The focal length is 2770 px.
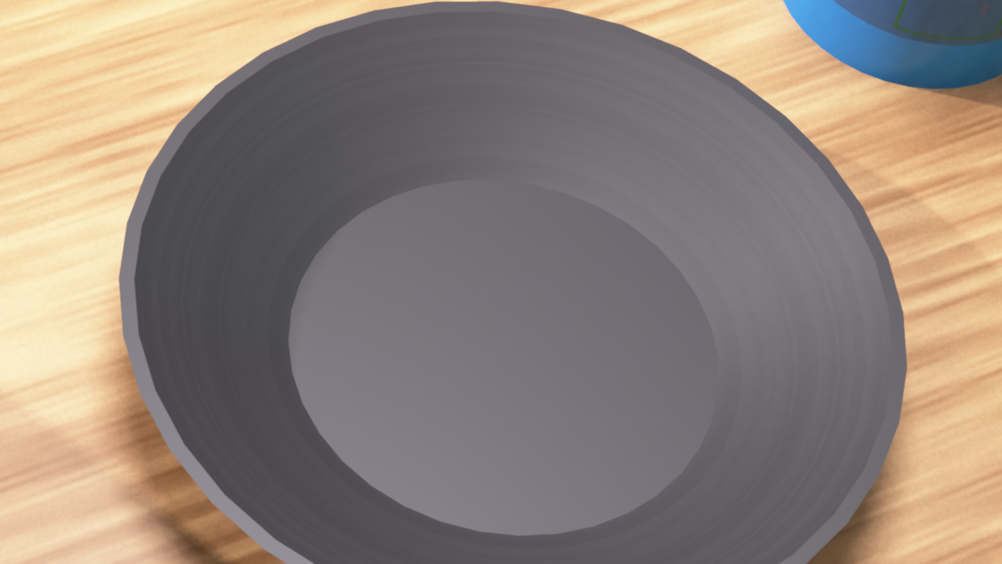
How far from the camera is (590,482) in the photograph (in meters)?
0.545

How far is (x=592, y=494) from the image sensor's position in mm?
543

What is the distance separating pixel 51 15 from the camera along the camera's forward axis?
602mm

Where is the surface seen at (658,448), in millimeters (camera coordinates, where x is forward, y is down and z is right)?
(552, 33, 32)

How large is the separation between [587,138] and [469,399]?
0.232 feet

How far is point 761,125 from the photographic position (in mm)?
585

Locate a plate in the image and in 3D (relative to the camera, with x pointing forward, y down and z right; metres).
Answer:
[509,301], at (0.569, 0.004, 0.002)

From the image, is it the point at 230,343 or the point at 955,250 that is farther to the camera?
the point at 955,250

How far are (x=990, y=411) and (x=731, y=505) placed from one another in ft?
0.230

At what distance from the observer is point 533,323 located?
0.566 metres

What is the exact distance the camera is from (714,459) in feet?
1.805

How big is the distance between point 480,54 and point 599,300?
6.1cm

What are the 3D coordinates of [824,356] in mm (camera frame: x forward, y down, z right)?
(558, 15, 65)

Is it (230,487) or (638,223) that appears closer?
(230,487)

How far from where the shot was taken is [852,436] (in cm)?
54.2

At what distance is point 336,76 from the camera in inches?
22.85

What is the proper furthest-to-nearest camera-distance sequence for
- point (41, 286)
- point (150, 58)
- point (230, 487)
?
point (150, 58), point (41, 286), point (230, 487)

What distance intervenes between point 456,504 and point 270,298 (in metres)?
0.058
